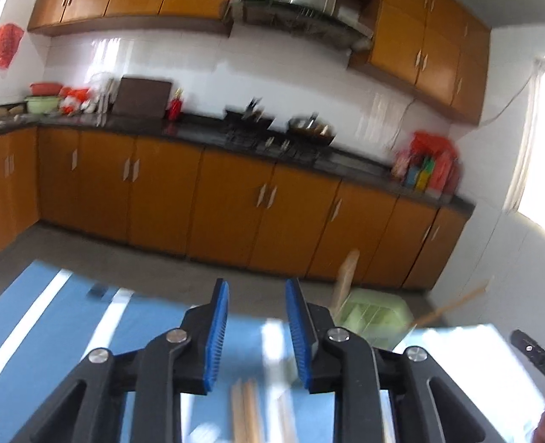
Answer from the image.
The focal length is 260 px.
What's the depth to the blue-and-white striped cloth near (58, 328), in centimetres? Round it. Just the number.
27
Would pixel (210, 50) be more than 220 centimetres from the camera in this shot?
no
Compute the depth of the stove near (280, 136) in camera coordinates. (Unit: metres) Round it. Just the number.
1.64
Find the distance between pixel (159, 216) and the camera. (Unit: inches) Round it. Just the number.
55
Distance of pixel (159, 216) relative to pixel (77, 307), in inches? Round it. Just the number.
45
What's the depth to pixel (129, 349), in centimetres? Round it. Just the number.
30
